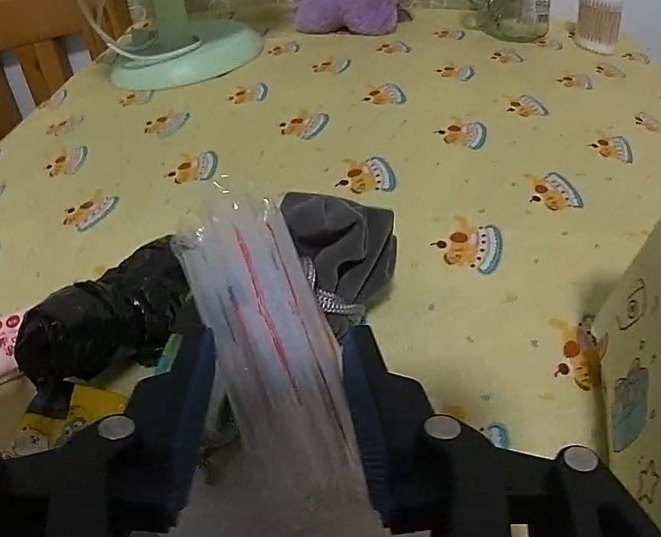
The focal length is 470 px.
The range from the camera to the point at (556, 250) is 9.0 in.
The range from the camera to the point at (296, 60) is 16.8 in.
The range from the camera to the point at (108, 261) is 9.5 in.
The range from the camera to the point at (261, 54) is 17.8 in.
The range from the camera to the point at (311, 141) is 12.5 in.
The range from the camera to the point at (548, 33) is 18.7 in.
